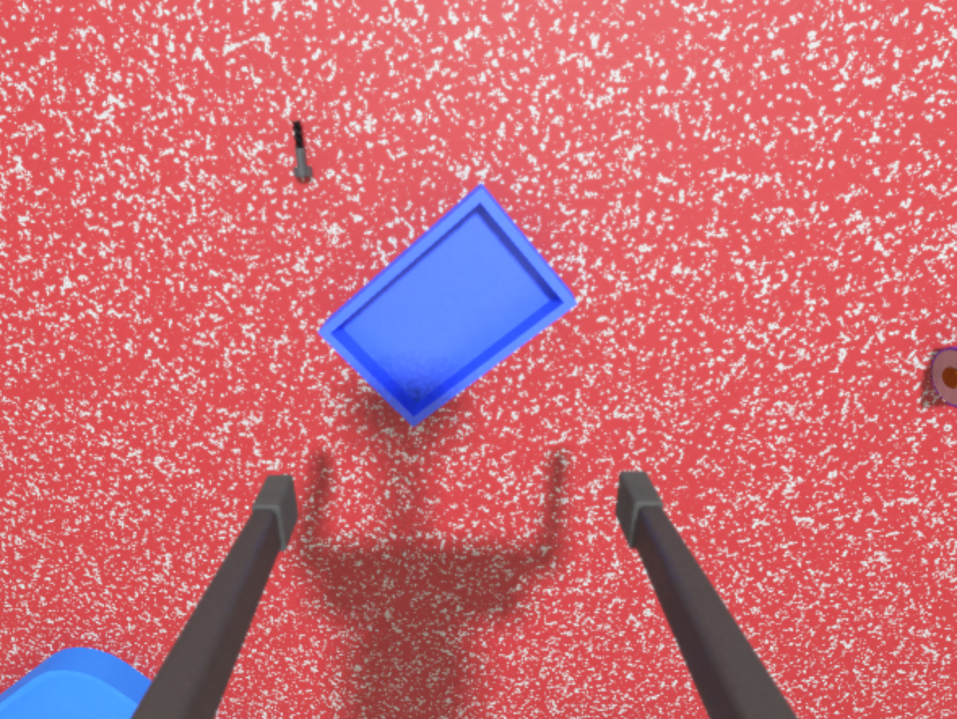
**Question:** Does the TCP fall short of the tray seen at column 449, row 308 after 40 mm along its heading?
A. Yes B. No
**Answer:** A.

**Question:** How far above or below the gripper's pointing line does the bolt seen at column 299, row 153 sit in the in-hand camera?
A. 99 mm down B. 99 mm up
**Answer:** B.

**Question:** How far does the arm still need to advance before the fingertips are even with the bolt seen at column 299, row 153?
A. 36 mm B. 87 mm C. 56 mm
**Answer:** B.

**Question:** How should I move — left/right, up/down — so the gripper aims at the tray seen at column 449, row 308?
A. 2 mm to the left / 34 mm down B. 2 mm to the left / 34 mm up
**Answer:** B.

**Question:** Tell me how much farther the gripper must advance to line up with the surface at column 332, row 405.
A. 94 mm B. 63 mm
**Answer:** A.

**Question:** Fingertips to the surface at column 920, row 581, what's the distance?
A. 535 mm B. 1012 mm C. 283 mm
**Answer:** C.

**Question:** Compared with the jaws, is the bolt seen at column 299, row 153 on the left or the right?
A. left B. right
**Answer:** A.

